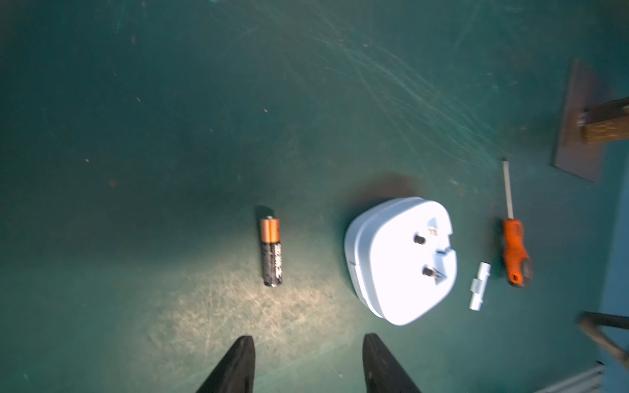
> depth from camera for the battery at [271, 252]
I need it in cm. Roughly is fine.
16 cm
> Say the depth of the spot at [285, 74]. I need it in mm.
162 mm
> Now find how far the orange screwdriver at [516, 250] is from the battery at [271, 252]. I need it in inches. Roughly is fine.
12 in
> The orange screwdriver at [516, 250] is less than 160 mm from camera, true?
nope
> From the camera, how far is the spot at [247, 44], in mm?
151 mm
